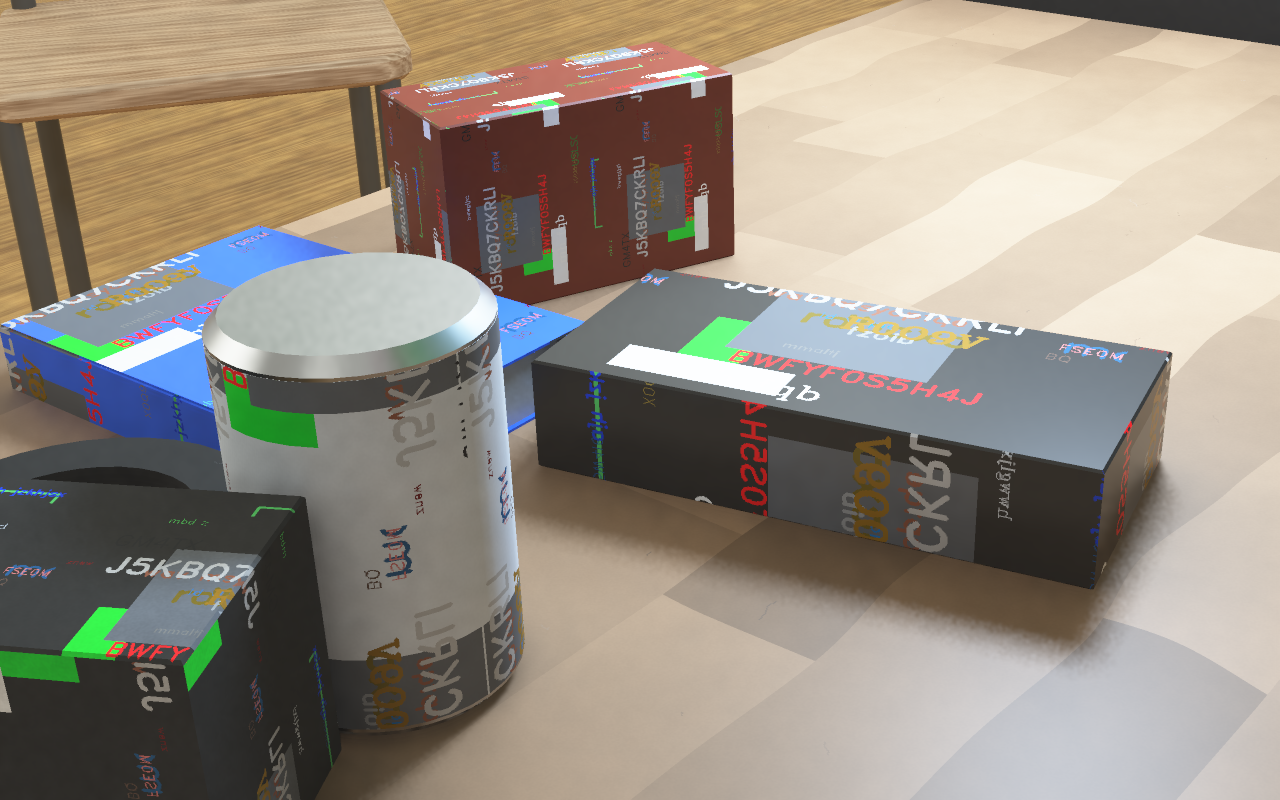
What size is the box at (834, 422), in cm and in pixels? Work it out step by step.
True size ≈ 20.1 cm
Opposite edges: (532, 374), (1151, 473)
Size in the image = √((1151 − 532)² + (473 − 374)²) = 627 px
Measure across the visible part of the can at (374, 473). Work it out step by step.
True size ≈ 12.6 cm
Opposite edges: (338, 255), (417, 729)
Size in the image = √((417 − 338)² + (729 − 255)²) = 481 px
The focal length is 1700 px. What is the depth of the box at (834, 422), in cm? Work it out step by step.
Depth = focal length × true size ÷ size in the image = 1700 × 20.1 ÷ 627 = 54.5 cm
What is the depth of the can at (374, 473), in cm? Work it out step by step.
Depth = focal length × true size ÷ size in the image = 1700 × 12.6 ÷ 481 = 44.5 cm
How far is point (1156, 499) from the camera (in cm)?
54.1
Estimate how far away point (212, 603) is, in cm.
36.5
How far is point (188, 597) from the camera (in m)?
0.37
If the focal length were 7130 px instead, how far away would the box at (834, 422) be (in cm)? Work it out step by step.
Depth = focal length × true size ÷ size in the image = 7130 × 20.1 ÷ 627 = 228.6 cm
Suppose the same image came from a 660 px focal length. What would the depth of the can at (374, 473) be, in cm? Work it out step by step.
Depth = focal length × true size ÷ size in the image = 660 × 12.6 ÷ 481 = 17.3 cm
